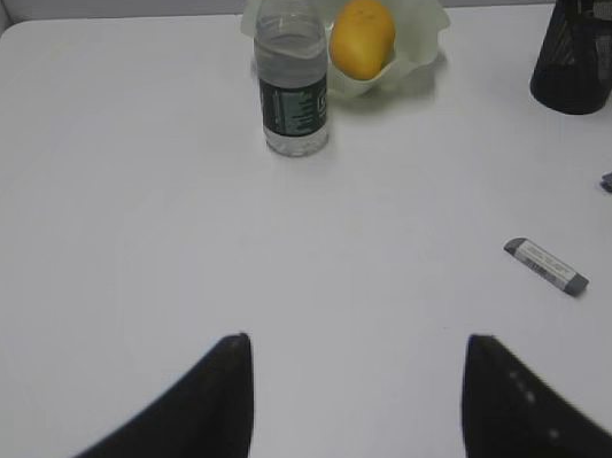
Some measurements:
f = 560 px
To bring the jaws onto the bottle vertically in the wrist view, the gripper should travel 4 cm up.
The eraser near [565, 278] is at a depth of 42 cm.
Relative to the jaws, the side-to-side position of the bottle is 5 cm to the left.
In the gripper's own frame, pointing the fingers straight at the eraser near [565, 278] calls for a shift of 16 cm to the right and 11 cm down.
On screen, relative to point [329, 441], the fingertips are higher.
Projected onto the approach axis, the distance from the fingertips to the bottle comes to 35 cm.
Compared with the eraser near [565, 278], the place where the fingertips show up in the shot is lower.
